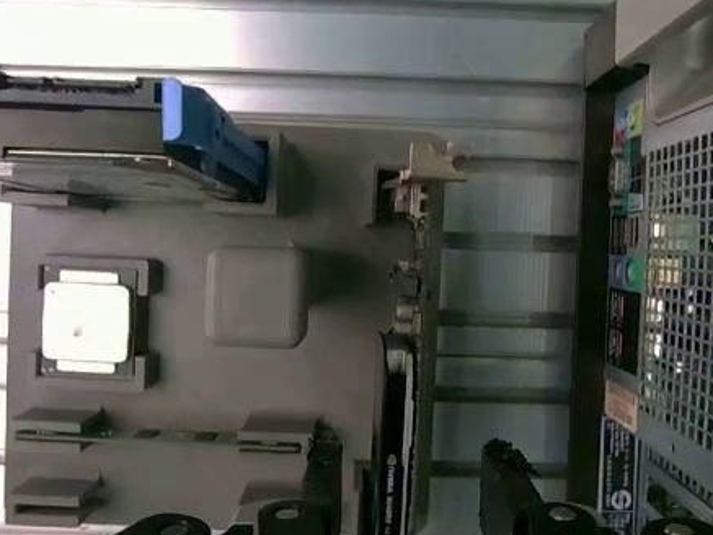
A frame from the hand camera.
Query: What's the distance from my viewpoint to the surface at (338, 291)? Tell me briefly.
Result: That's 329 millimetres.
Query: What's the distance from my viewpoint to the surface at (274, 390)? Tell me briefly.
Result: That's 332 millimetres.
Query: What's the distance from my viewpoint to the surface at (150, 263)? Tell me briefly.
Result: That's 320 millimetres.
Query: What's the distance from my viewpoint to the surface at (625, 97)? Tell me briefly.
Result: That's 293 millimetres.
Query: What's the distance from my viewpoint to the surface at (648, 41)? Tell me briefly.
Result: That's 238 millimetres.
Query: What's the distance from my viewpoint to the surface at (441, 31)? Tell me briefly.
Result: That's 327 millimetres.
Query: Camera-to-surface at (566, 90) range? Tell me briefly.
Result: I'd say 326 millimetres.
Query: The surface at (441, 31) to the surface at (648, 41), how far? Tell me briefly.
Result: Around 117 millimetres, point to point.
